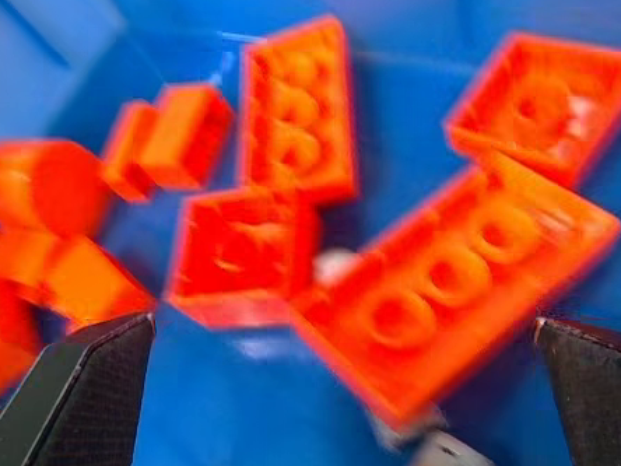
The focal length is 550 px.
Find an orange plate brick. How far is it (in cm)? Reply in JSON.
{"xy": [437, 297], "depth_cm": 10.9}
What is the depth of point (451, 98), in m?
0.15
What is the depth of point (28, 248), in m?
0.18
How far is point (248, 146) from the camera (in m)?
0.16
